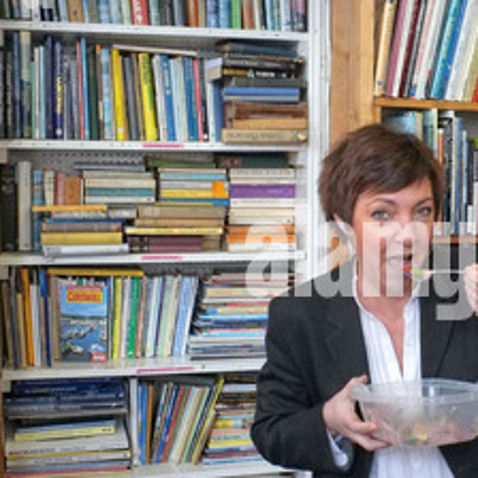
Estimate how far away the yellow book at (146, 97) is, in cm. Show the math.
Opposite edges: (143, 53), (152, 141)
Actual span ≈ 27.2 cm
Span in the image = √((152 - 143)² + (141 - 53)²) = 88 px
Focal length ≈ 850 px
Distance = focal length · actual span / span in the image = 850 · 27.2 / 88 = 262.7 cm
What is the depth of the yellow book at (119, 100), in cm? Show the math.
Opposite edges: (116, 49), (122, 141)
Actual span ≈ 27.9 cm
Span in the image = √((122 - 116)² + (141 - 49)²) = 92 px
Distance = focal length · actual span / span in the image = 850 · 27.9 / 92 = 257.8 cm
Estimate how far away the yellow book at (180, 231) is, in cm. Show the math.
Opposite edges: (124, 230), (223, 231)
Actual span ≈ 30.1 cm
Span in the image = √((223 - 124)² + (231 - 230)²) = 99 px
Distance = focal length · actual span / span in the image = 850 · 30.1 / 99 = 258.4 cm
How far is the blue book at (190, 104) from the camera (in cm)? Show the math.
Opposite edges: (189, 57), (194, 140)
Actual span ≈ 25.8 cm
Span in the image = √((194 - 189)² + (140 - 57)²) = 83 px
Distance = focal length · actual span / span in the image = 850 · 25.8 / 83 = 264.2 cm
